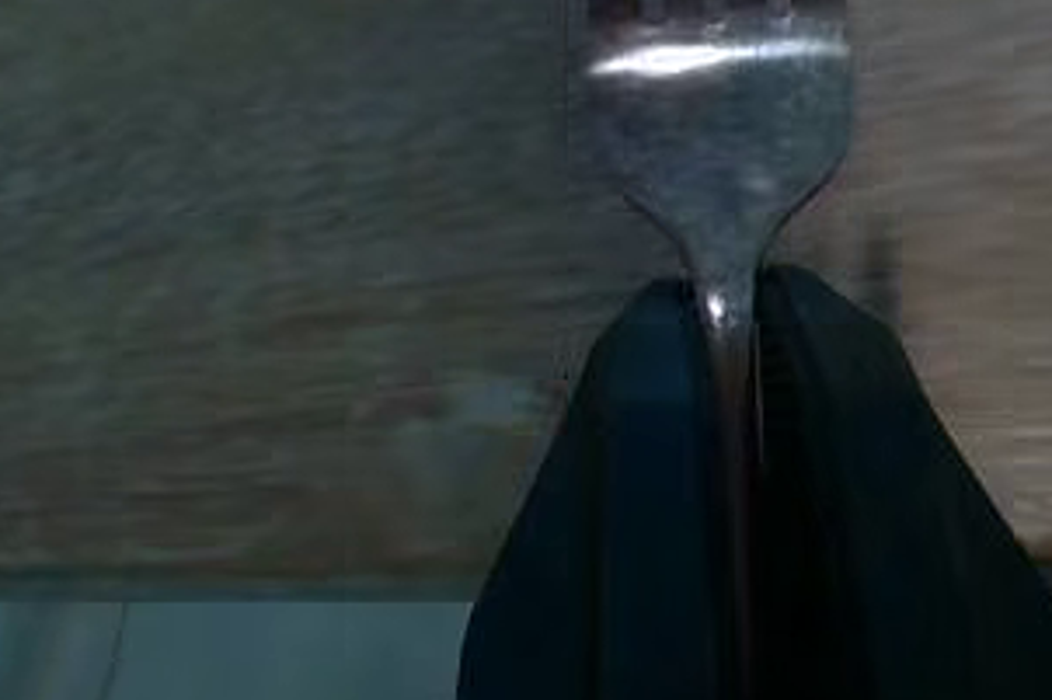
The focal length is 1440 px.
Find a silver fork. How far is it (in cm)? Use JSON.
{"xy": [719, 95], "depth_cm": 11.7}
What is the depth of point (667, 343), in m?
0.094
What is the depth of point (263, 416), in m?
0.183
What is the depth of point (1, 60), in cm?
26.3
